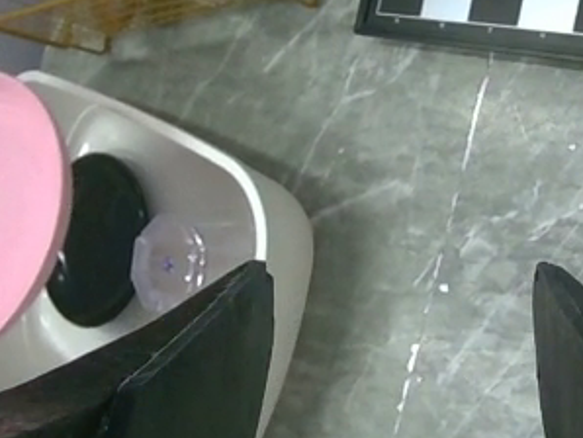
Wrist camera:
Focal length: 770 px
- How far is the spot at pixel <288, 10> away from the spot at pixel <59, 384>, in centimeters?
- About 53.0 cm.
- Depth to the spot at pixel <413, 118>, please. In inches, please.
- About 20.0 in.
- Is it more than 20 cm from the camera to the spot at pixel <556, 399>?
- No.
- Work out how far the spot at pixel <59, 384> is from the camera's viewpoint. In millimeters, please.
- About 94 mm.
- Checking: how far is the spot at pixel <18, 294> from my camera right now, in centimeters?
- About 51.0 cm.
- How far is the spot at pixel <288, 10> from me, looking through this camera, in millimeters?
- About 592 mm.
